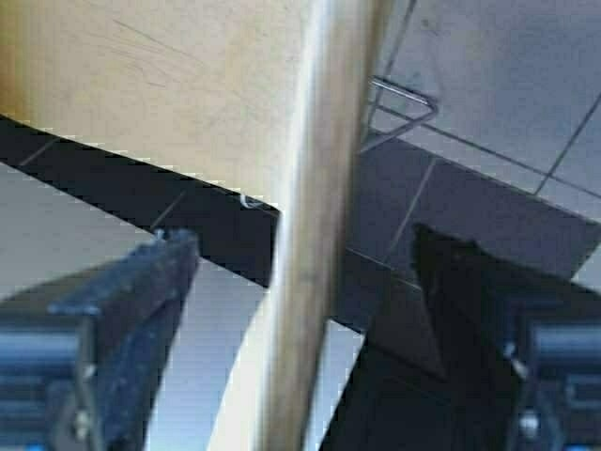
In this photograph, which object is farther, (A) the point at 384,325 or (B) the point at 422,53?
(A) the point at 384,325

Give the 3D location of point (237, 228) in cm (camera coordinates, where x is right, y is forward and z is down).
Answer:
(-16.1, 108.7, 3.3)

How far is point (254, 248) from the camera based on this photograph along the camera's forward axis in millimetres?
1069

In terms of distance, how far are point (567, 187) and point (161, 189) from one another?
0.683 metres

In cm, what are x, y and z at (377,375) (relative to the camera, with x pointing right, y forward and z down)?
(10.3, 123.3, 33.5)

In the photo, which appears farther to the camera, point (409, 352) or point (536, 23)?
point (409, 352)

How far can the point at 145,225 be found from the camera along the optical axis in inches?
40.44

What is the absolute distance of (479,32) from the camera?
810mm

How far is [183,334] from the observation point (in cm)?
90.1

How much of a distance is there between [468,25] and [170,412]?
2.135 feet

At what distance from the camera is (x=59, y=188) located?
3.353 feet

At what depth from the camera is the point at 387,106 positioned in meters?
0.907

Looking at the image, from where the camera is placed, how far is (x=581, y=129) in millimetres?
850

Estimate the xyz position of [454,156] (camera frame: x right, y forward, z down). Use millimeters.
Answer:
(194, 926, -82)

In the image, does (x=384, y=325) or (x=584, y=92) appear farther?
(x=384, y=325)

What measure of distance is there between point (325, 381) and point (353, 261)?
0.839 feet

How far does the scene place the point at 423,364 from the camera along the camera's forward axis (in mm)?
1248

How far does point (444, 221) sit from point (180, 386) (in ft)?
1.593

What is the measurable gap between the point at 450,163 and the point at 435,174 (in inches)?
1.19

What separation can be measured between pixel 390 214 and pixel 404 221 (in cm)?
2.7

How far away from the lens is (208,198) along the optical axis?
3.608 feet
